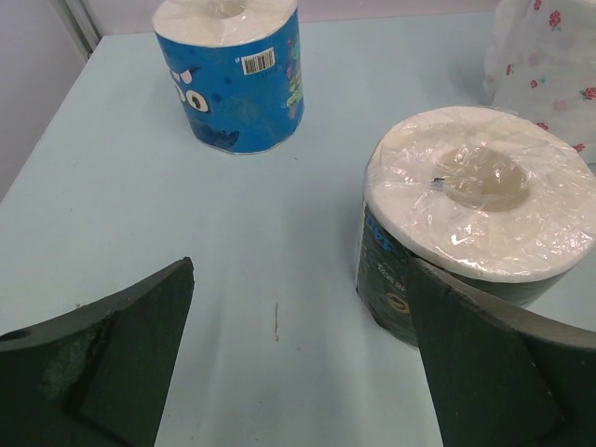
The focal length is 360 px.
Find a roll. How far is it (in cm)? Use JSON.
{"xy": [230, 50], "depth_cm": 24.4}
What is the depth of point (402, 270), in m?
0.16
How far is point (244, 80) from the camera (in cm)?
26.3
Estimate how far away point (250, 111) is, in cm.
28.3
